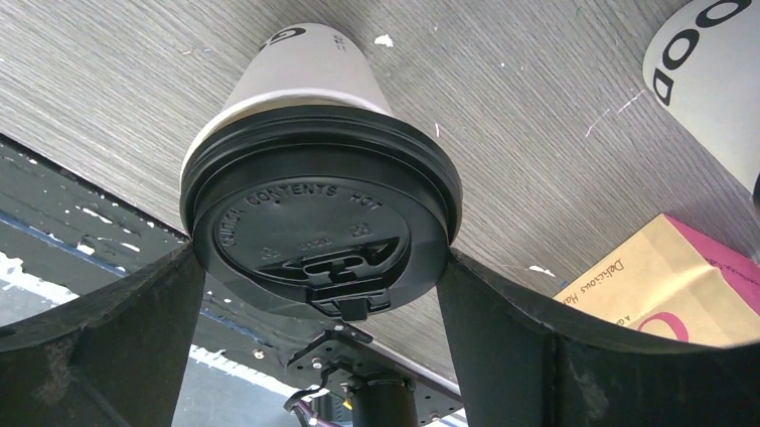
Prompt: How much lateral travel brings the tool tip in line with the cup at (702, 55)?
Response: Maybe 176 millimetres right.

Prompt: Robot self-check: advance 41 millimetres in gripper direction; still short of the cup at (702, 55)? Return a boolean.
Response: true

Prompt: Quick sanity check: is the black lid at (322, 186) closer than 20 millimetres to the end effector tips? Return a boolean.
Response: false

